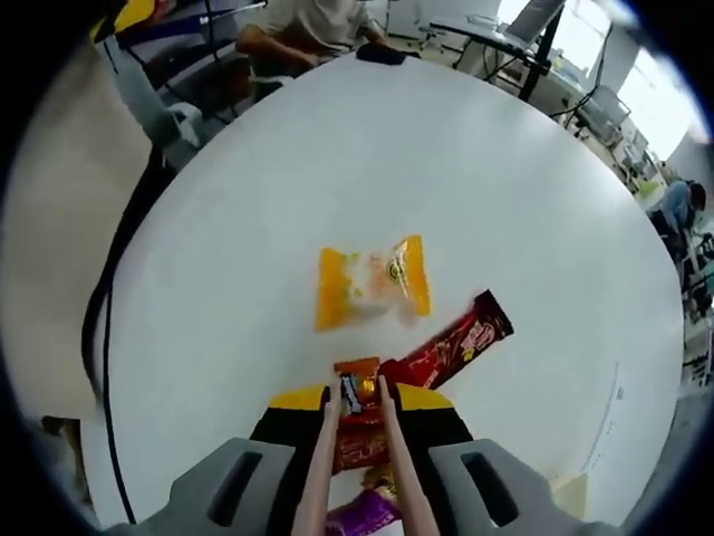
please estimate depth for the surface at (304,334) 0.147 m.
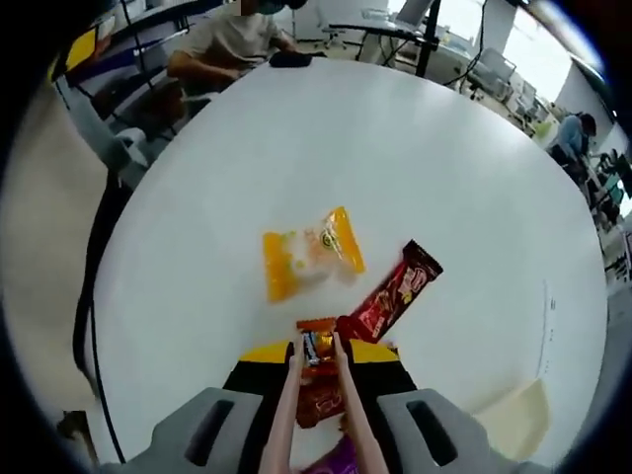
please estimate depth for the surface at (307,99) 0.260 m.
